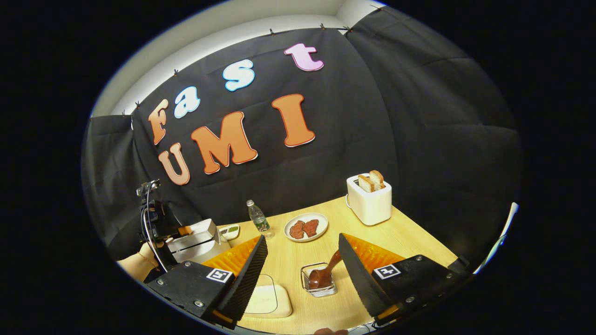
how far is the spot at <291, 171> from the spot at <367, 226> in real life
About 49.3 cm
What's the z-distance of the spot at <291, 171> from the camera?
About 80.1 cm
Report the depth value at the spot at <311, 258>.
About 42.0 cm
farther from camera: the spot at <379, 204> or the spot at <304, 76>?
The spot at <304, 76>
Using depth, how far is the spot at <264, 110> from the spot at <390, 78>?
About 74.1 cm
